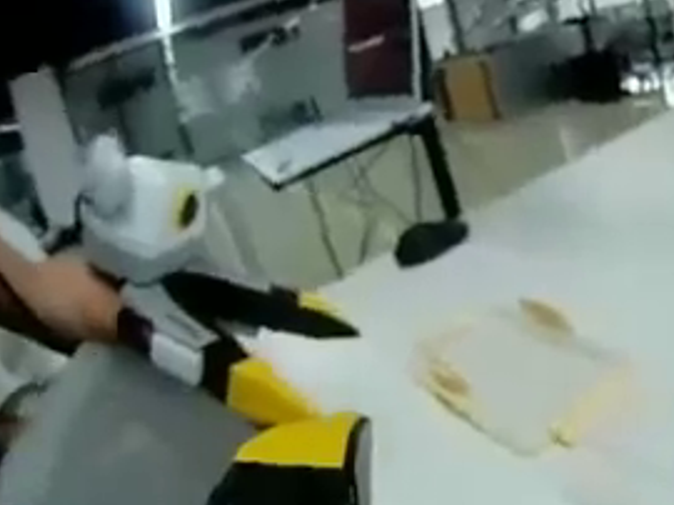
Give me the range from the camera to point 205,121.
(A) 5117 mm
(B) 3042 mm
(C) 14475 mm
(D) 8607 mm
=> (A) 5117 mm
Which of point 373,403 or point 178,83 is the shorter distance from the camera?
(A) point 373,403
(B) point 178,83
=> (A) point 373,403
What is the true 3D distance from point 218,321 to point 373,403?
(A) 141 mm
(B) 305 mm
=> (A) 141 mm
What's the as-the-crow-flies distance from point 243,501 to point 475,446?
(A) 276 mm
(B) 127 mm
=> (A) 276 mm
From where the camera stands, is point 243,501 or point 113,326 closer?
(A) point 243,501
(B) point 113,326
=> (A) point 243,501
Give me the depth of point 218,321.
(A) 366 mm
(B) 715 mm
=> (A) 366 mm
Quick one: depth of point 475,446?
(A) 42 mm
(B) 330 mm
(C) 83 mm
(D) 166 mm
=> (B) 330 mm
